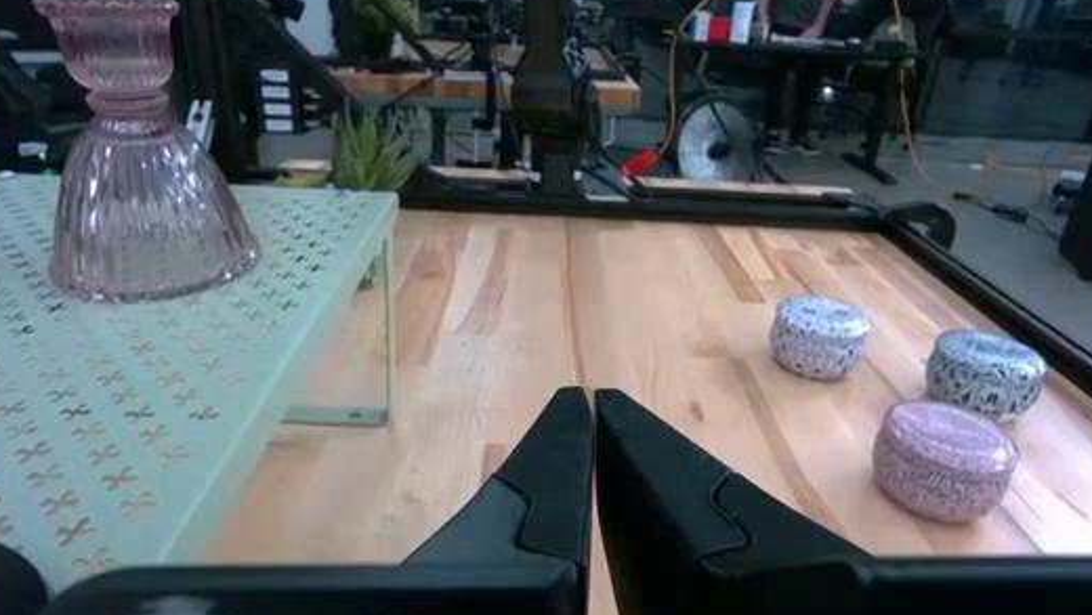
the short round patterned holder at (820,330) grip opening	5.8 centimeters
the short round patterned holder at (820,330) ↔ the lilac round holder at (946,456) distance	13.4 centimeters
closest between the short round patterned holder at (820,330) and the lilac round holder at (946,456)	the lilac round holder
